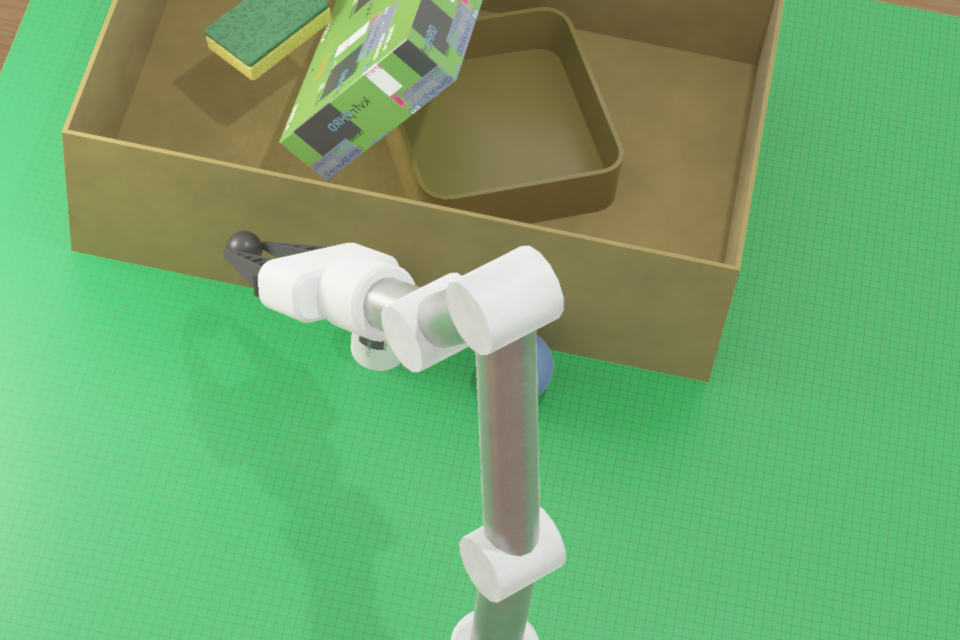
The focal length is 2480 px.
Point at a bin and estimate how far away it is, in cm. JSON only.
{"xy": [514, 127], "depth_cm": 242.3}
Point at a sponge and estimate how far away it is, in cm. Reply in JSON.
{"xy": [265, 32], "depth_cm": 231.6}
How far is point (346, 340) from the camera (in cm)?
226.5
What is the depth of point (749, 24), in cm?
245.8
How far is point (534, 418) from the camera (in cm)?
181.1
